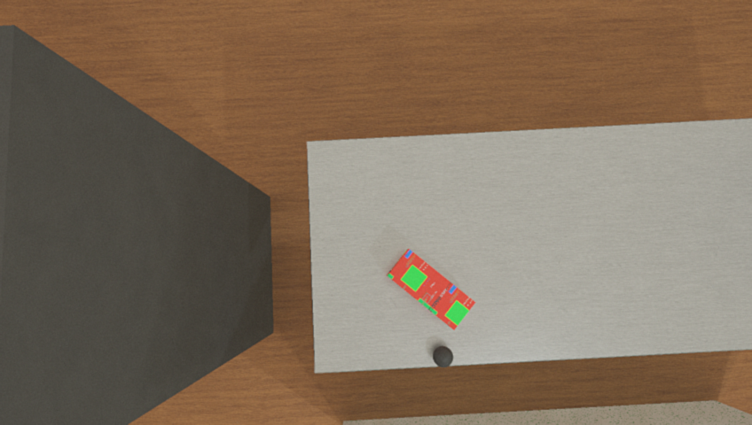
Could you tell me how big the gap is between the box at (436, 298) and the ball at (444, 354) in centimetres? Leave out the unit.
4.1
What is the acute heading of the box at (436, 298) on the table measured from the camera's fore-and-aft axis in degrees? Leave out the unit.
50
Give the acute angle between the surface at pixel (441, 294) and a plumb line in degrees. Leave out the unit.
90
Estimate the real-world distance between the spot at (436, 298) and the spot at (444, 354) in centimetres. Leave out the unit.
12.0
